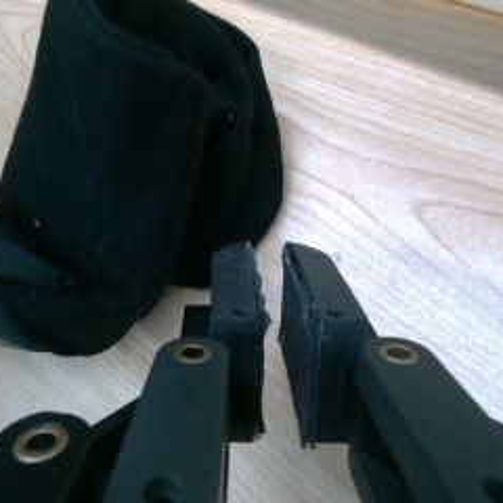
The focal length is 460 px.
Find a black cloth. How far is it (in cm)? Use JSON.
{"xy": [143, 179], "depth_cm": 10.9}
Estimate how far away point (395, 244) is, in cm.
12.6
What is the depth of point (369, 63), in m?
0.149
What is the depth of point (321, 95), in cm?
15.0
